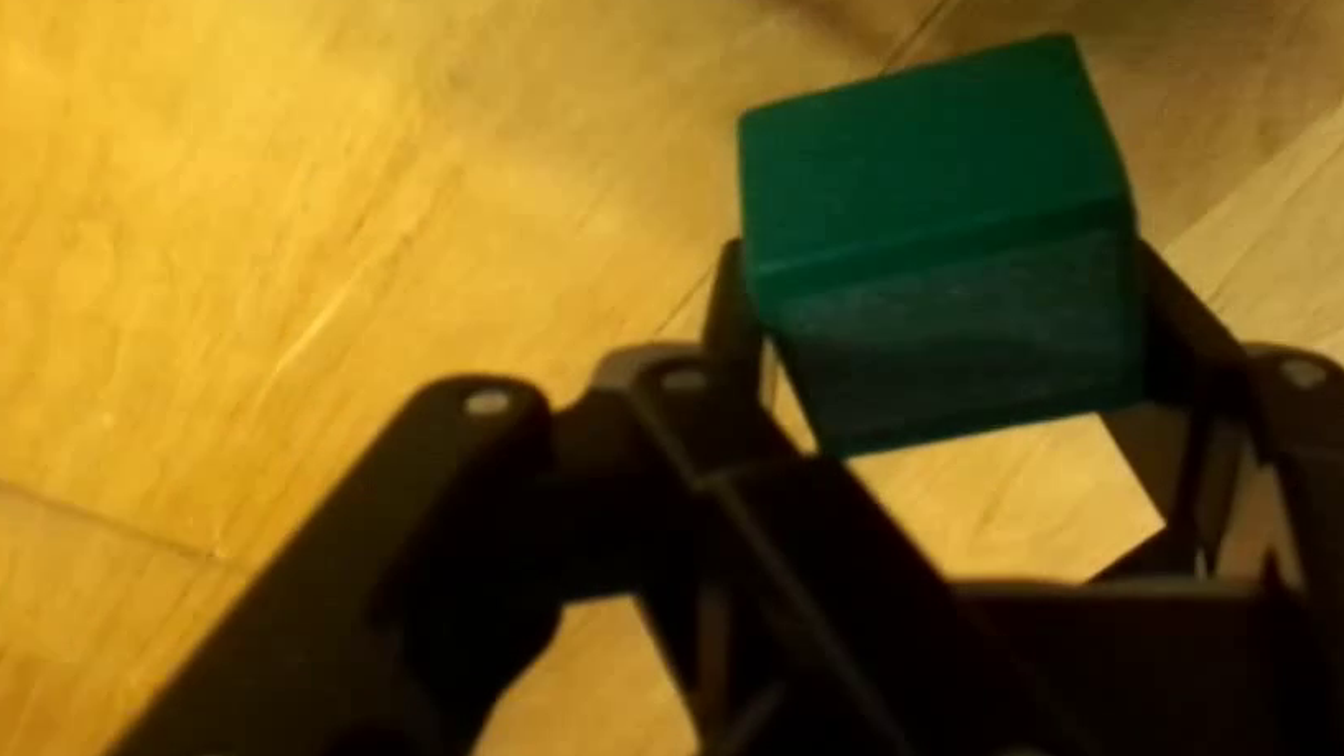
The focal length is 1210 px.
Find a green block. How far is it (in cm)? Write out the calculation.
Pixel: (936, 170)
Endpoints: (748, 284), (1135, 213)
Apparent span = sqrt((1135 - 748)**2 + (284 - 213)**2) = 393 px
Real span ~ 4.4 cm
Distance from the camera = focal length * real span / apparent span = 1210 * 4.4 / 393 = 13.5 cm
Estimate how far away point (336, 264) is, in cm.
27.6
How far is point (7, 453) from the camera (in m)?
0.32
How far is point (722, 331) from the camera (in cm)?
13.9
